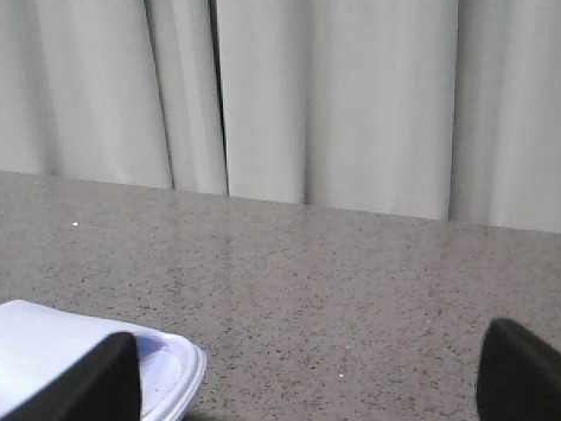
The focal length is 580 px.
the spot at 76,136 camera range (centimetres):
77
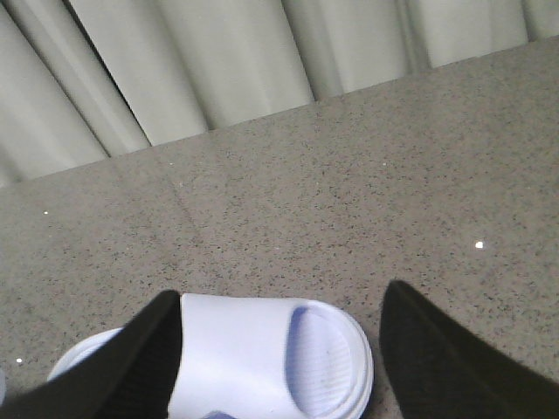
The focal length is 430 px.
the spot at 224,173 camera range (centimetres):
54
